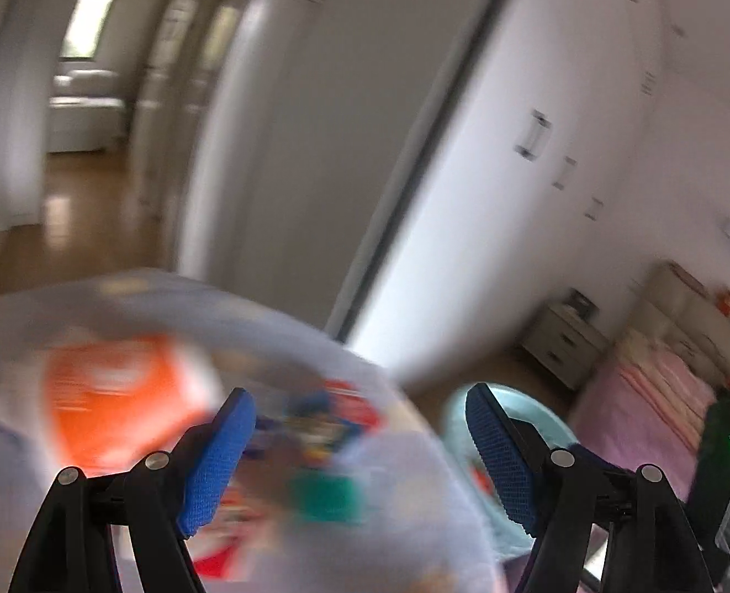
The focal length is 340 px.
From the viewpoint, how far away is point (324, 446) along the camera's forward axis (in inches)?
9.44

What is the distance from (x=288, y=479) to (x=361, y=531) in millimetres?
66

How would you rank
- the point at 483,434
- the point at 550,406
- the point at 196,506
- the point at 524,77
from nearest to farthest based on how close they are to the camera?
the point at 196,506 < the point at 483,434 < the point at 524,77 < the point at 550,406

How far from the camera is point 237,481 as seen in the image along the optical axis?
201mm

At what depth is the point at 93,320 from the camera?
0.237 meters

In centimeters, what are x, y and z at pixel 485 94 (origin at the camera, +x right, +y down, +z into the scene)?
(22.0, -37.0, 51.3)

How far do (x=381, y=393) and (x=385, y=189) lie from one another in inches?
15.73

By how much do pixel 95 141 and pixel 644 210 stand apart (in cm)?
462.9

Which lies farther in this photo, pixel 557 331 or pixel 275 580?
pixel 557 331

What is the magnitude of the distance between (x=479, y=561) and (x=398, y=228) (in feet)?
1.746

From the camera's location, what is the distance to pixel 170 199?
1.025 m

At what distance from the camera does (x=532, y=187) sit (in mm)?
906

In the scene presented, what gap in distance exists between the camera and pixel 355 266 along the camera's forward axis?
0.678m

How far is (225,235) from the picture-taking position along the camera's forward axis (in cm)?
104.9

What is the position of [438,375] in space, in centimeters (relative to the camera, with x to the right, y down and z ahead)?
(33.4, 35.5, 148.7)

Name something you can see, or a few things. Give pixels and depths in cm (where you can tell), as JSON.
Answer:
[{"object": "colourful wrappers", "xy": [329, 424], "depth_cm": 25.6}, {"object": "orange cup", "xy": [119, 391], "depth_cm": 13.1}, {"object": "basket", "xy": [459, 424]}]

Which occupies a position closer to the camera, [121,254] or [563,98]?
[563,98]

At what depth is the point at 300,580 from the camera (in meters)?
0.157
